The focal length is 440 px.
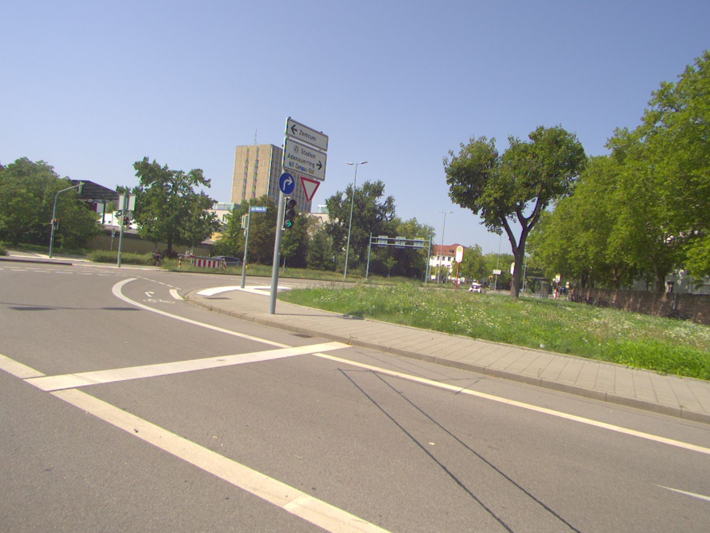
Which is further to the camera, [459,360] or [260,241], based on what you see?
[260,241]

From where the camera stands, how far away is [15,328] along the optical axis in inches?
279

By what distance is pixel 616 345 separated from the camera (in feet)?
34.4

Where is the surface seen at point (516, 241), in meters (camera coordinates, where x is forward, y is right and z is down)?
(26.82, 9.86, -1.44)

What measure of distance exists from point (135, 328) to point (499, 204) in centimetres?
2136

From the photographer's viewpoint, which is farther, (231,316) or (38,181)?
(38,181)

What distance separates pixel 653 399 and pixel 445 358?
3451mm

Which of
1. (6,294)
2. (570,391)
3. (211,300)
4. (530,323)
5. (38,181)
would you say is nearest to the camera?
(570,391)

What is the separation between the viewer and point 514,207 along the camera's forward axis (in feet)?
84.3

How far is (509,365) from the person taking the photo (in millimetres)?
8513

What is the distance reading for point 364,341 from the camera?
955 cm

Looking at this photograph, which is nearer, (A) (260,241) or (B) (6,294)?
(B) (6,294)

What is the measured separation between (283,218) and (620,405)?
76028mm

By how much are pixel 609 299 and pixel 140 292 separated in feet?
168

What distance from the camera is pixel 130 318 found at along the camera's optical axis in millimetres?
9495

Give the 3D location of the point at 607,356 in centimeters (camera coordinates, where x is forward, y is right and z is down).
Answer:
(987, 571, 197)

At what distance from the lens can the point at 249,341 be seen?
27.8 feet

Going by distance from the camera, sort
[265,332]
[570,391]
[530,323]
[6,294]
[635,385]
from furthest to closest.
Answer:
[530,323], [6,294], [265,332], [635,385], [570,391]

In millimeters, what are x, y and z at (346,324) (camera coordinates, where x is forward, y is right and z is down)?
(11728, -225, 1505)

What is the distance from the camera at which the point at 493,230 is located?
25495 mm

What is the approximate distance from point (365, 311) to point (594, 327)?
698 centimetres

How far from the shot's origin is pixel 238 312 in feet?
39.5

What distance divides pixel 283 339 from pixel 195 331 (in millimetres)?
1788
